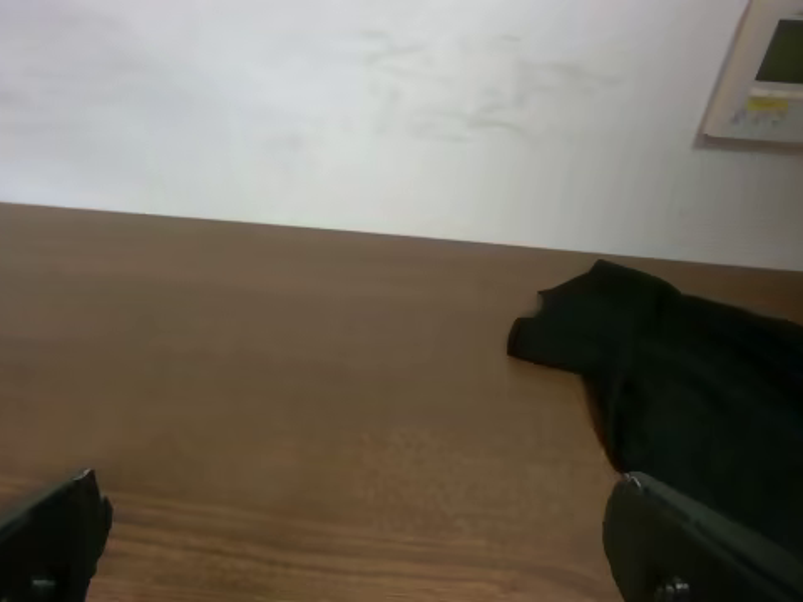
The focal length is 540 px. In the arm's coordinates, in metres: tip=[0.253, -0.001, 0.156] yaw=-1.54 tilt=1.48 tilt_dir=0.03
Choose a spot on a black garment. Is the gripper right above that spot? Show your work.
Black garment: pixel (745, 407)
Going straight down, the gripper lands: below the image
Gap right in the image: about 0.275 m
Gap up in the image: about 0.221 m
Image right, in the arm's axes = (cos(yaw), sin(yaw)) = (cos(-1.54), sin(-1.54)) = (0.031, -1.000)
Image up, in the arm's axes = (-sin(yaw), cos(yaw)) = (1.000, 0.031)
Move = gap right * image right + gap up * image up = 0.275 * (0.031, -1.000) + 0.221 * (1.000, 0.031) = (0.230, -0.268) m
New position = tip + move = (0.253, -0.001) + (0.230, -0.268) = (0.483, -0.269) m
Distance to move = sqrt(0.230^2 + (-0.268)^2) = 0.353 m
Lined up (within 0.02 m)? 0.353 >= 0.02, so no
